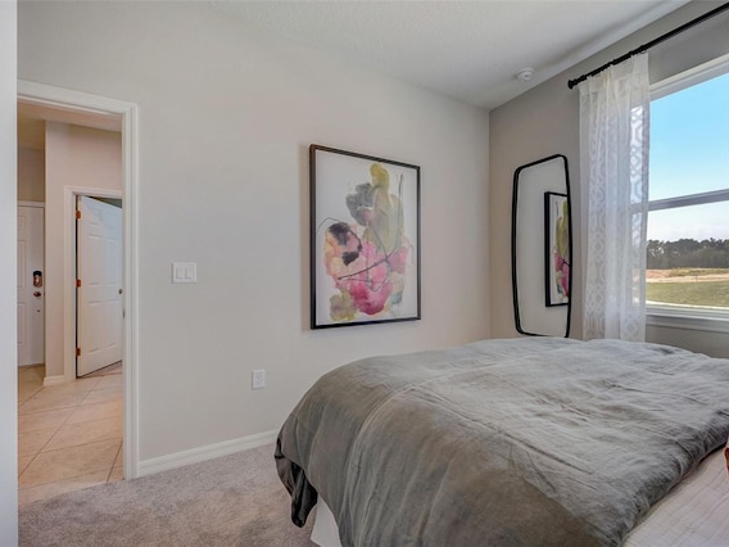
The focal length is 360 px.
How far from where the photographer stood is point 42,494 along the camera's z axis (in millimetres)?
1854

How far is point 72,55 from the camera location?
1912 mm

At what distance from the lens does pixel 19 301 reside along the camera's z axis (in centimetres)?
443

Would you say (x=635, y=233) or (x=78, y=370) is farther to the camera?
(x=78, y=370)

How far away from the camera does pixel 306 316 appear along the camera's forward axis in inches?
98.4

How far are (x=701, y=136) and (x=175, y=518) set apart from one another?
11.0ft

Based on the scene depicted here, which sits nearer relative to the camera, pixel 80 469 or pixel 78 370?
pixel 80 469

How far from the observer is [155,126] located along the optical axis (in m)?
2.07

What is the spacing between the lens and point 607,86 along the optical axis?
2273 millimetres

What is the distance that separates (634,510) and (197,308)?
84.9 inches

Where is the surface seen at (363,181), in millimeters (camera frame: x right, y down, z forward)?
(2, -683, 2683)

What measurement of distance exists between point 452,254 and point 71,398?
358 cm

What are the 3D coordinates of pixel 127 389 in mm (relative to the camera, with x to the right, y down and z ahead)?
(-1260, 621, 1997)

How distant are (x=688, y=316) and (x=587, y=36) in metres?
1.88

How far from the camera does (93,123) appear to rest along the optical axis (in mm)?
3514

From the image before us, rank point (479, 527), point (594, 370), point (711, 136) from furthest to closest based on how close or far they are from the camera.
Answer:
point (711, 136), point (594, 370), point (479, 527)

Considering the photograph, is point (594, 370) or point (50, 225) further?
point (50, 225)

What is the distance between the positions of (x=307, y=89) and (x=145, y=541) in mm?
2618

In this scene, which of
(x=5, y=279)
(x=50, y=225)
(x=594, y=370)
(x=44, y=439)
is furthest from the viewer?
(x=50, y=225)

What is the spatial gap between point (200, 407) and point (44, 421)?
1.56 metres

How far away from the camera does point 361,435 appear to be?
38.3 inches

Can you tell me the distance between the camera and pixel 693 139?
2.01 m

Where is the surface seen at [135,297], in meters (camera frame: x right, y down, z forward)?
(-1.22, 0.13, 2.00)
